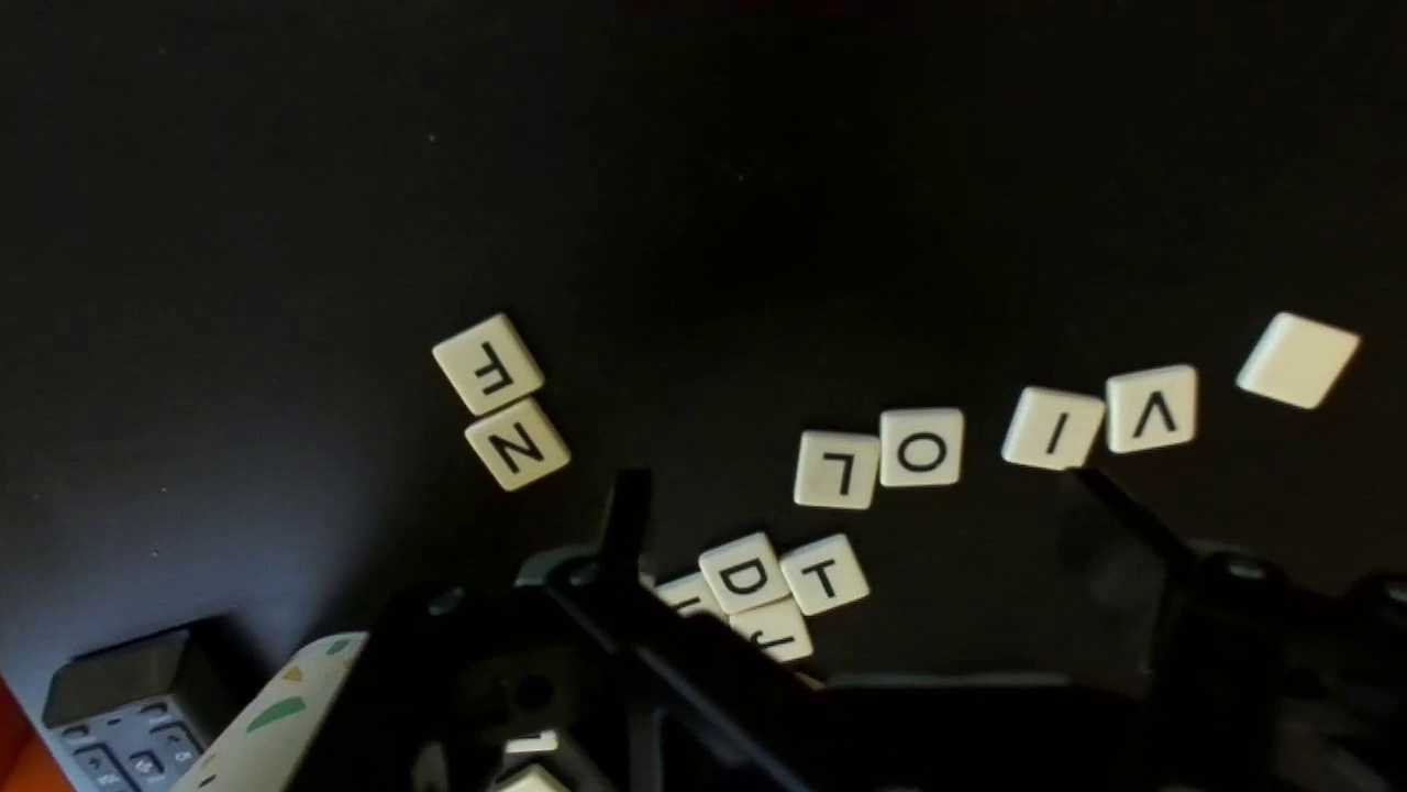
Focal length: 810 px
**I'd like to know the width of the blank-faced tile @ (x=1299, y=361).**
~21 mm.

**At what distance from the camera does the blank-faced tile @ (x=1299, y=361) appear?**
~184 mm.

